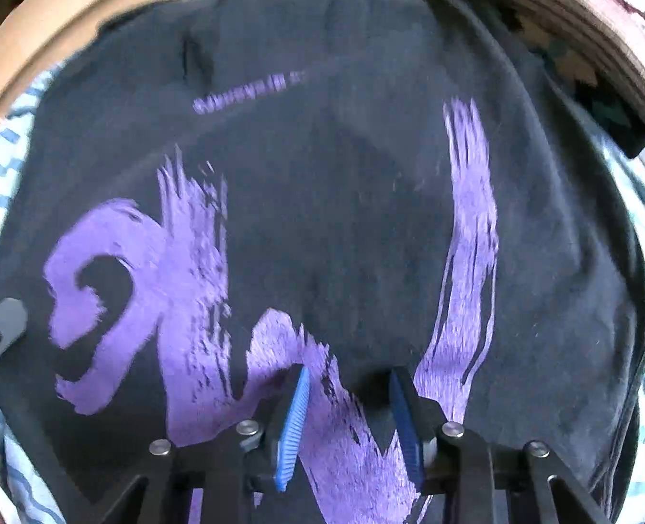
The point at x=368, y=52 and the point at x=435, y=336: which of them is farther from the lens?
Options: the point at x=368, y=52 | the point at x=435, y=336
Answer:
the point at x=368, y=52
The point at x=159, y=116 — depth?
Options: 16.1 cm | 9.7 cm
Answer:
16.1 cm
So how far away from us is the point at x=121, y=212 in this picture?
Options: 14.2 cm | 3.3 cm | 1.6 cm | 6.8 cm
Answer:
14.2 cm
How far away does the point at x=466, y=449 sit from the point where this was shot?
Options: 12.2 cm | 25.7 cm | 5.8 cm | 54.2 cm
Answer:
5.8 cm
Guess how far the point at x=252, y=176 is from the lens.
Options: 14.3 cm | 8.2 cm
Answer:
14.3 cm
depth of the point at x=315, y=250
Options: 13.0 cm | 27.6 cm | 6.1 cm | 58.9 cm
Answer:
13.0 cm
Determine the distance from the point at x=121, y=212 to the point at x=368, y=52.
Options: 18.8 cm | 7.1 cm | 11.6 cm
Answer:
18.8 cm
